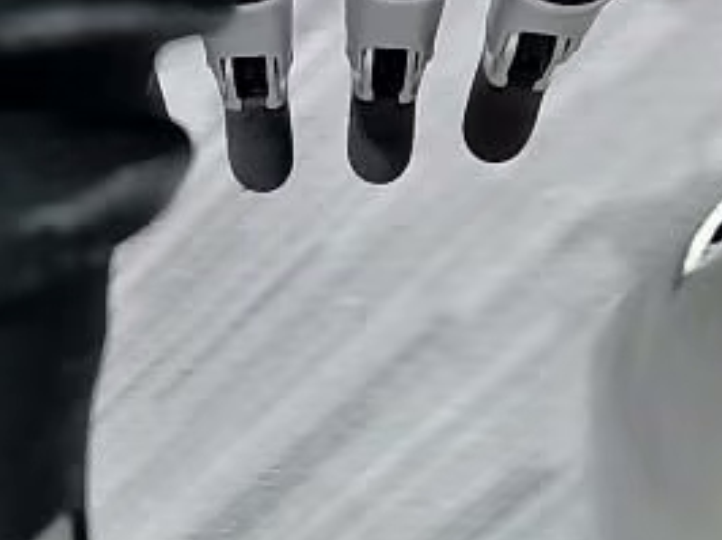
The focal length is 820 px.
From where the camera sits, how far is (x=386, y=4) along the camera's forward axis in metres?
0.14

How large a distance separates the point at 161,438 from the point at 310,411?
15.9 cm

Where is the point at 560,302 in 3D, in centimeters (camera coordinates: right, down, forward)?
(14.2, 2.3, 59.5)

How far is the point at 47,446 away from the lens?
0.06m

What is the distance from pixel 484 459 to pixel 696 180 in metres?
0.25

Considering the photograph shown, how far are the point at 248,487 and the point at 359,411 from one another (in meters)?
0.12

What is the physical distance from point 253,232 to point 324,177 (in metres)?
0.08

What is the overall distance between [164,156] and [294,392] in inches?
25.02

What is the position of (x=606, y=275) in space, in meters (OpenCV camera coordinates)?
(0.172, 0.003, 0.582)

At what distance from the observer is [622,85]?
1.920ft

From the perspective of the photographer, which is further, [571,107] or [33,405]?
[571,107]

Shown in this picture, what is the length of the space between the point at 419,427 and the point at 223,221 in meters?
0.26

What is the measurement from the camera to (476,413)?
2.027ft

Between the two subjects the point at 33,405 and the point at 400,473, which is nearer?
the point at 33,405

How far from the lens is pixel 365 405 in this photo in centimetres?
66.0

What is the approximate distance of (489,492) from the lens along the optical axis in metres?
0.61

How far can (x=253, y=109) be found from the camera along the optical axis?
0.519 ft

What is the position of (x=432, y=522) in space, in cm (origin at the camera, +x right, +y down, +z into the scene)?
(5.2, 18.8, 62.7)

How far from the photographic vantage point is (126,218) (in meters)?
0.06

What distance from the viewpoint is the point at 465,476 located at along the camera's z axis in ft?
2.03
